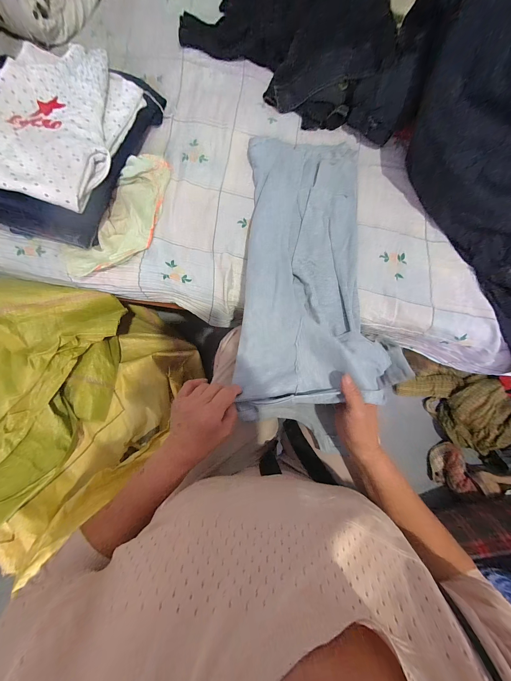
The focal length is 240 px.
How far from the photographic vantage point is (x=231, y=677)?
12.7 cm

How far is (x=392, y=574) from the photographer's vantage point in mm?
203

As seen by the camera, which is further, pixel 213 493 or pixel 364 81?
pixel 364 81

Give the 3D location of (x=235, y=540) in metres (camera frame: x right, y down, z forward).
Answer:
(-0.018, 0.179, 0.211)

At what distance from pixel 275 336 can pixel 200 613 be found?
0.311 metres

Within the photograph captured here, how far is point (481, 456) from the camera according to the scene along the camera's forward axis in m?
0.765

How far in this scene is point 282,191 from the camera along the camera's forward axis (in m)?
0.474

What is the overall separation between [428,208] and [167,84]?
2.033 feet

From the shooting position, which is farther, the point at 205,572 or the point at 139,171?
the point at 139,171

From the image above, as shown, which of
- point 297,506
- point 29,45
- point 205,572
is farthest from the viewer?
point 29,45

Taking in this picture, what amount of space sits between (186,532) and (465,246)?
635 millimetres

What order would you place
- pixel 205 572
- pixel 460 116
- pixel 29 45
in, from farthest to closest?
pixel 29 45 → pixel 460 116 → pixel 205 572

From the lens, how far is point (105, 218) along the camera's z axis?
0.479 meters

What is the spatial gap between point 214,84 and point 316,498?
2.642 ft

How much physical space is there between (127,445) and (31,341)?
0.304 meters

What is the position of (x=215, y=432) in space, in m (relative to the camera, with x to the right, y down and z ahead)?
(-0.052, 0.118, 0.302)

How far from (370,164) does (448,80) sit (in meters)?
0.143

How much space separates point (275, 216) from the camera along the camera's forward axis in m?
0.467

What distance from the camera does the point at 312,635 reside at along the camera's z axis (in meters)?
0.151

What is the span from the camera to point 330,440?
0.392 metres

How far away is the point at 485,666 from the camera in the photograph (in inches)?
5.91

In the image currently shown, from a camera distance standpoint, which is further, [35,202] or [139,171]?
[139,171]

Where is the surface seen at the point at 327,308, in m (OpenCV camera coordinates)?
(0.137, -0.061, 0.447)
